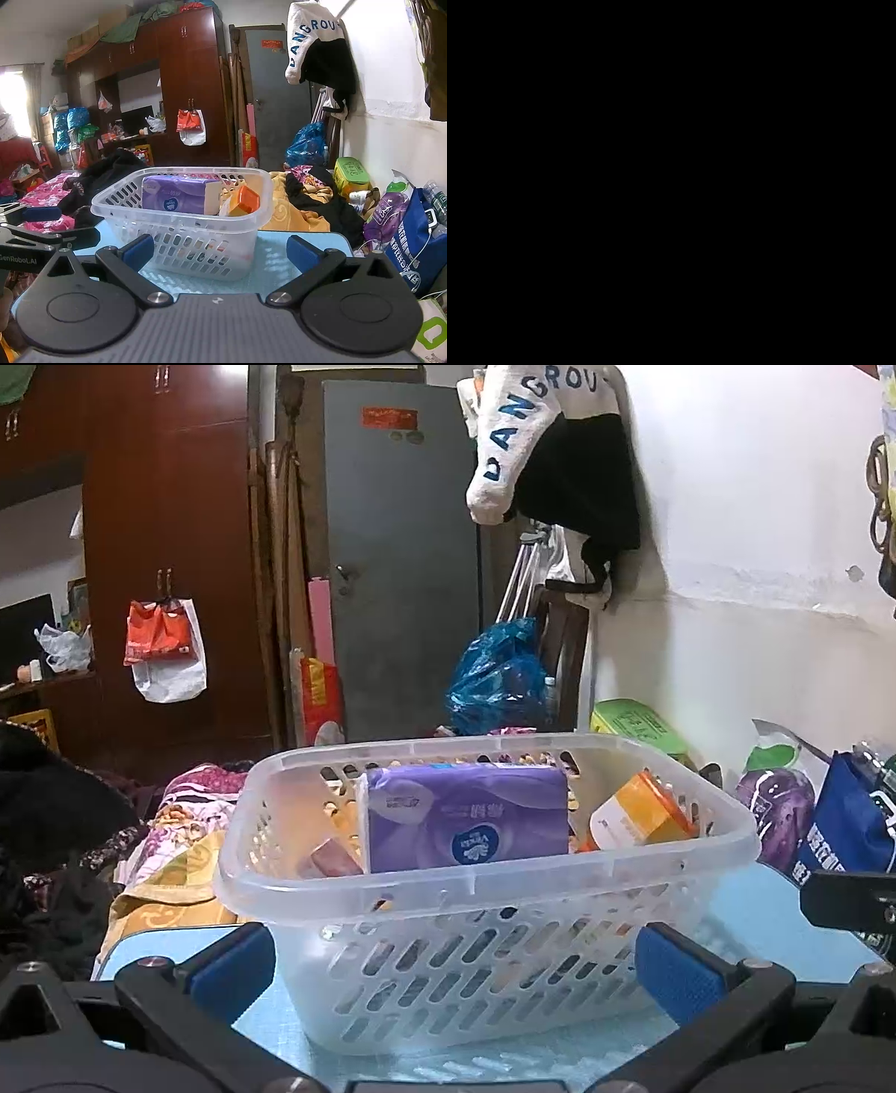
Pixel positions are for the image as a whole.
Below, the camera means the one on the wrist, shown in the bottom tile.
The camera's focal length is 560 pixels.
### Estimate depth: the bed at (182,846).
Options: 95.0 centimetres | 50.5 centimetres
95.0 centimetres

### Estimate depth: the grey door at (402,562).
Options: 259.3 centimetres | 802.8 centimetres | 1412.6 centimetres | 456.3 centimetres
259.3 centimetres

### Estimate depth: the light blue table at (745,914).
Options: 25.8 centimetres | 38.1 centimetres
38.1 centimetres

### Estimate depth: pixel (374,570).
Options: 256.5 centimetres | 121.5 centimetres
256.5 centimetres

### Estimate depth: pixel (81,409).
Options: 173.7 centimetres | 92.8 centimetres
173.7 centimetres

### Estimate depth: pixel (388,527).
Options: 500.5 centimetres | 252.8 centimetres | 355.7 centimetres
252.8 centimetres

